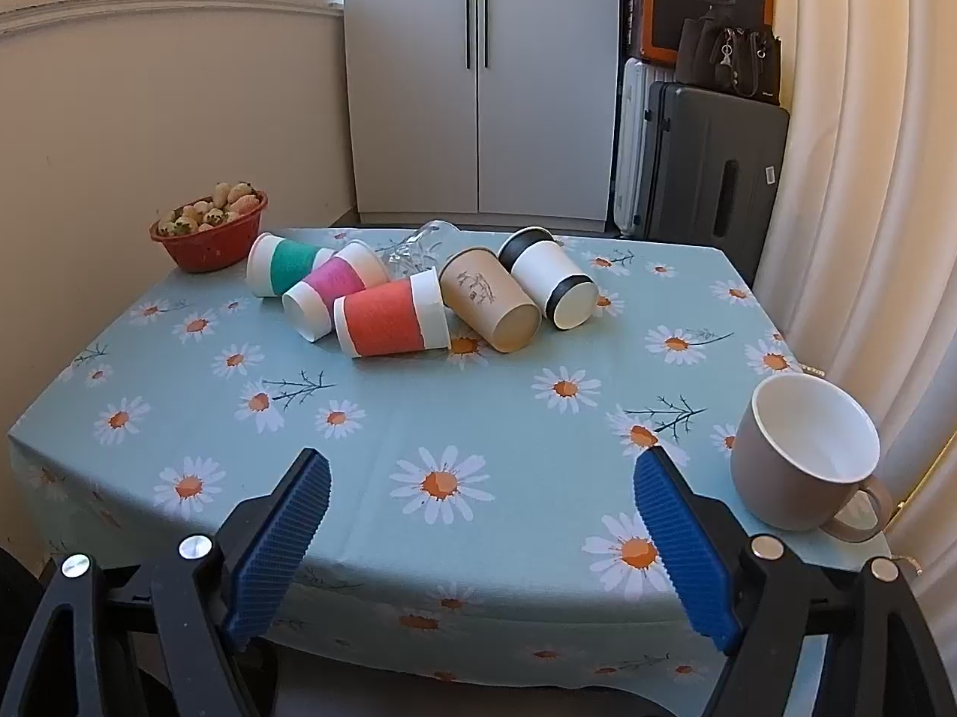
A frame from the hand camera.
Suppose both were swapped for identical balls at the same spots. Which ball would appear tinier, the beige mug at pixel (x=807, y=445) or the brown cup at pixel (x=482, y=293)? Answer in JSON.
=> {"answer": "the brown cup"}
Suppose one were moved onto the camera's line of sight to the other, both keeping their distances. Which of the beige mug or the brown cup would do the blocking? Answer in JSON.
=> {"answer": "the beige mug"}
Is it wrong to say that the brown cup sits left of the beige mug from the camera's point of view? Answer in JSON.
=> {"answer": "no"}
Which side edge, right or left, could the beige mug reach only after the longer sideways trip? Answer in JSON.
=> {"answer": "left"}
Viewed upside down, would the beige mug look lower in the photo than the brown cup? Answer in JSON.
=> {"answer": "no"}
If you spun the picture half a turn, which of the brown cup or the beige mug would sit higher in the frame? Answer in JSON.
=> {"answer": "the beige mug"}
